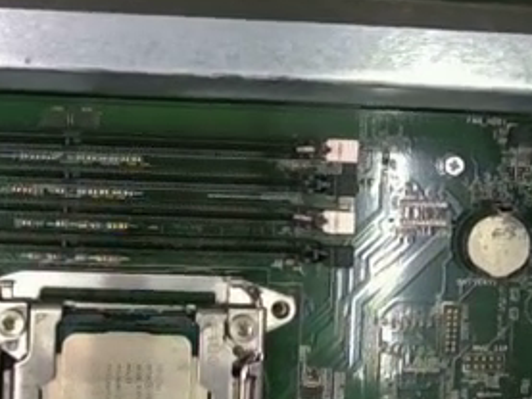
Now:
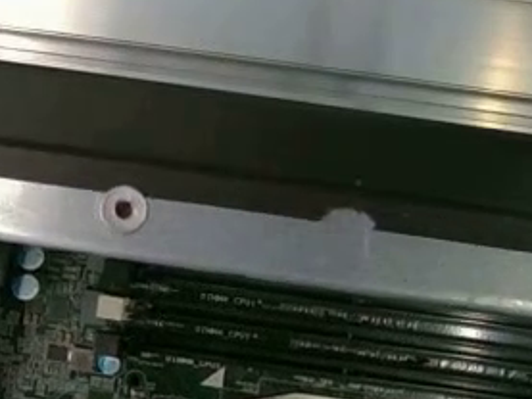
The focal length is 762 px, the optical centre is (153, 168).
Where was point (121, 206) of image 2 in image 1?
moved
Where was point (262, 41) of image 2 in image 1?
out of view
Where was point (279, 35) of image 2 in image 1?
out of view
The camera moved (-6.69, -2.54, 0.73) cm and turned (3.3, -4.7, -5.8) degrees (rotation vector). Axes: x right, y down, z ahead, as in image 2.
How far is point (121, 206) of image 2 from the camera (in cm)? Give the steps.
In image 1: it moved, so can't triangulate
Depth by eye ≈ 8.0 cm
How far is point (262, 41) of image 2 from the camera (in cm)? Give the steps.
In image 1: out of view, so can't triangulate
Depth by eye ≈ 25.1 cm
